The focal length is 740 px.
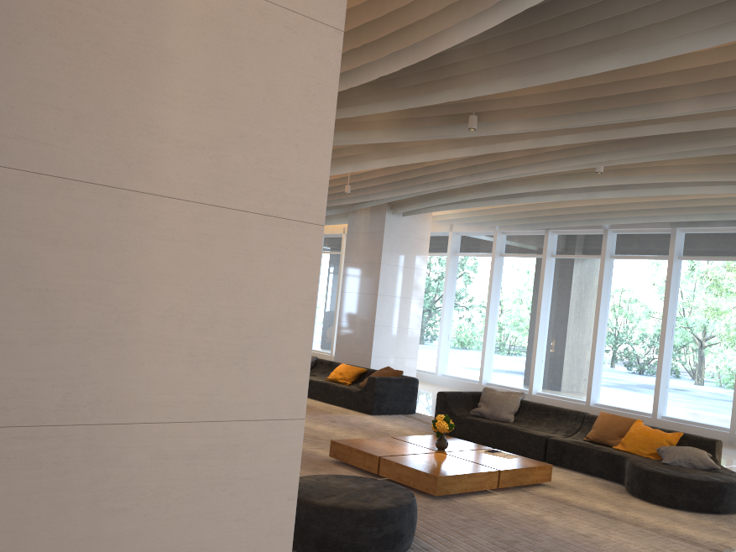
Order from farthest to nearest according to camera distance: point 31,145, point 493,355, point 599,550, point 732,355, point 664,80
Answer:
point 493,355
point 732,355
point 664,80
point 599,550
point 31,145

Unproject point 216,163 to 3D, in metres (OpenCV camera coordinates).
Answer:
(-0.43, -0.32, 2.18)

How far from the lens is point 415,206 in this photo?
45.5 ft

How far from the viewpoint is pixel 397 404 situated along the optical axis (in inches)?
443

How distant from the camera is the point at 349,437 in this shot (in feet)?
29.5

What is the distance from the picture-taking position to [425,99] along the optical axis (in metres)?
6.86

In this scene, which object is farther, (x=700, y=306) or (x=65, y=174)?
(x=700, y=306)

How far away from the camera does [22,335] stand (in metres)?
1.88

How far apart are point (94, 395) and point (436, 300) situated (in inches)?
613

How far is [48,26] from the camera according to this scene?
1.90 m

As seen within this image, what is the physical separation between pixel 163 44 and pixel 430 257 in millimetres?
15752

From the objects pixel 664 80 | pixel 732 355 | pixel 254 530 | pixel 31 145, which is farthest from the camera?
pixel 732 355

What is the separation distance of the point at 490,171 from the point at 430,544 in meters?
6.04

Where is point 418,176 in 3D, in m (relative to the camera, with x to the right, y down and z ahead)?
(0.79, -1.54, 11.61)

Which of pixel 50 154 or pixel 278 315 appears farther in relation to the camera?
pixel 278 315

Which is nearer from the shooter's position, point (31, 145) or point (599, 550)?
point (31, 145)

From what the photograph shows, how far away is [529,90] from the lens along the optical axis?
6972mm

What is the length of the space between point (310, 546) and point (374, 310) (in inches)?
407

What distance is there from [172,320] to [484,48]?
15.3 feet

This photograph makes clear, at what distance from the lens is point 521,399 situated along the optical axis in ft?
32.1

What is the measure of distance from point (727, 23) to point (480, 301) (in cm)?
1184

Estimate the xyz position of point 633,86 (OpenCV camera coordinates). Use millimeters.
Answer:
(2249, -1603, 6278)

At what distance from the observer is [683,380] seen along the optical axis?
12343mm
